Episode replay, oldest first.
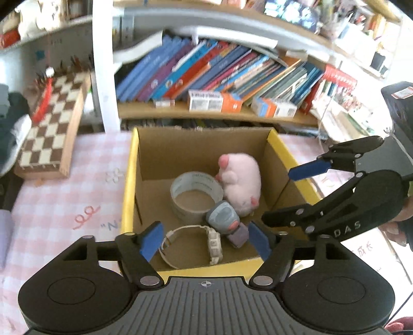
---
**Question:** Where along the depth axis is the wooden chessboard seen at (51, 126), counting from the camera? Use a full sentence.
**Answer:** The z-distance from the camera to the wooden chessboard seen at (51, 126) is 0.309 m.

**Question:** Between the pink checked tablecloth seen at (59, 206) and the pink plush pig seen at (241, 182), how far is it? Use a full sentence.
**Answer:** The segment joining the pink plush pig seen at (241, 182) and the pink checked tablecloth seen at (59, 206) has a length of 0.337 m.

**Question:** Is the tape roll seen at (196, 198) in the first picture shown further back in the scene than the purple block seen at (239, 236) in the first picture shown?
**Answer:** yes

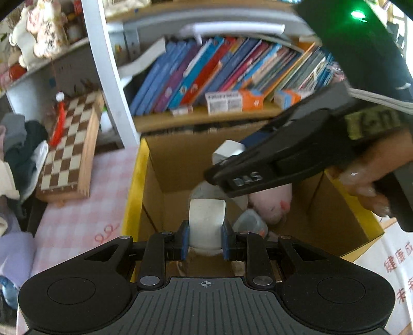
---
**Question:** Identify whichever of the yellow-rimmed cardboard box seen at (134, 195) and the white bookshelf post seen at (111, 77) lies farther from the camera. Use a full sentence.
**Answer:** Of the yellow-rimmed cardboard box seen at (134, 195) and the white bookshelf post seen at (111, 77), the one with the larger depth is the white bookshelf post.

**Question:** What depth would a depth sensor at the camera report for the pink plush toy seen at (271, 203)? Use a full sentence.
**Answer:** The pink plush toy seen at (271, 203) has a depth from the camera of 0.246 m.

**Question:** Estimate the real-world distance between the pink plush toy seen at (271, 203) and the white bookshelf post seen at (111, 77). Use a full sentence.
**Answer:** The vector from the pink plush toy seen at (271, 203) to the white bookshelf post seen at (111, 77) has a length of 0.398 m.

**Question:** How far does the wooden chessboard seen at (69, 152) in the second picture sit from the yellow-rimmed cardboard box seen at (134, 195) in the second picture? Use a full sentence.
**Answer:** The yellow-rimmed cardboard box seen at (134, 195) in the second picture and the wooden chessboard seen at (69, 152) in the second picture are 0.281 m apart.

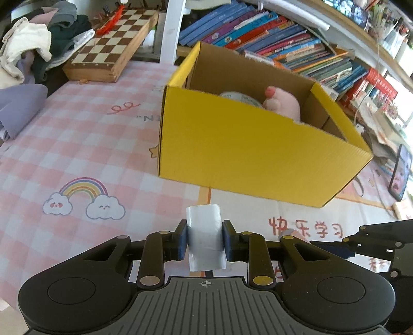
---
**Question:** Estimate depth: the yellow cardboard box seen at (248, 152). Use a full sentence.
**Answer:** The photo places the yellow cardboard box seen at (248, 152) at a depth of 0.183 m.

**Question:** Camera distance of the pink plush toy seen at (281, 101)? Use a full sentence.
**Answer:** The pink plush toy seen at (281, 101) appears at a camera distance of 0.292 m.

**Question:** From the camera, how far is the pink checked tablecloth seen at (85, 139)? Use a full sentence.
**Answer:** The distance between the lens and the pink checked tablecloth seen at (85, 139) is 0.238 m.

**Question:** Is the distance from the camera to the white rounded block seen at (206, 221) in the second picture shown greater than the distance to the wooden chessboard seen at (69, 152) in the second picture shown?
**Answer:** no

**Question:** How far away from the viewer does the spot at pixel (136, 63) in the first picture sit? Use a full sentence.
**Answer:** Relative to the camera, the spot at pixel (136, 63) in the first picture sits at a depth of 0.429 m.

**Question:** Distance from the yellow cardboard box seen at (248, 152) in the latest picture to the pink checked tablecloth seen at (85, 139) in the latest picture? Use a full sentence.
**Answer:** The distance from the pink checked tablecloth seen at (85, 139) in the latest picture to the yellow cardboard box seen at (248, 152) in the latest picture is 0.227 m.

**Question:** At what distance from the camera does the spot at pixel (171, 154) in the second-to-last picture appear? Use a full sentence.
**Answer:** The depth of the spot at pixel (171, 154) in the second-to-last picture is 0.286 m.

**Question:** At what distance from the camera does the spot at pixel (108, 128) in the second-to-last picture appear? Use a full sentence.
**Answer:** The distance between the lens and the spot at pixel (108, 128) in the second-to-last picture is 0.494 m.

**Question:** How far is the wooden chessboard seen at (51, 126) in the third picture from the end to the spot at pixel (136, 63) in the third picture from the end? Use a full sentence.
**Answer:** A string stretched from the wooden chessboard seen at (51, 126) in the third picture from the end to the spot at pixel (136, 63) in the third picture from the end would measure 0.274 m.

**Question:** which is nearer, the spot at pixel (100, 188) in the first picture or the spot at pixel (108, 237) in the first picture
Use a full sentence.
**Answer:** Between the spot at pixel (100, 188) in the first picture and the spot at pixel (108, 237) in the first picture, the one that comes first in depth is the spot at pixel (108, 237) in the first picture.

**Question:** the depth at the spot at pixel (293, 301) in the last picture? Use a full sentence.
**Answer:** The depth of the spot at pixel (293, 301) in the last picture is 0.047 m.

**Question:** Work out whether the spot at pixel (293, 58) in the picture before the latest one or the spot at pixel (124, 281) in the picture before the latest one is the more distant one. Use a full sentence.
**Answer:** Of the spot at pixel (293, 58) in the picture before the latest one and the spot at pixel (124, 281) in the picture before the latest one, the one sitting further away is the spot at pixel (293, 58) in the picture before the latest one.

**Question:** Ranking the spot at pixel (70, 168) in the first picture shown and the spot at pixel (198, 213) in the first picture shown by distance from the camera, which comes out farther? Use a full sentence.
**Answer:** From the camera's viewpoint, the farther of the spot at pixel (70, 168) in the first picture shown and the spot at pixel (198, 213) in the first picture shown is the spot at pixel (70, 168) in the first picture shown.

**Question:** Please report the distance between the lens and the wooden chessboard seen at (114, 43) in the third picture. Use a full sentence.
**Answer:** As far as I can tell, the wooden chessboard seen at (114, 43) in the third picture is 0.326 m from the camera.

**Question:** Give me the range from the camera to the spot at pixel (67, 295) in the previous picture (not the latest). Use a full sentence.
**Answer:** The z-distance from the camera to the spot at pixel (67, 295) in the previous picture (not the latest) is 0.042 m.

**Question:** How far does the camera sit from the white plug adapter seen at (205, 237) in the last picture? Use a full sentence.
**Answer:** The white plug adapter seen at (205, 237) in the last picture has a depth from the camera of 0.129 m.

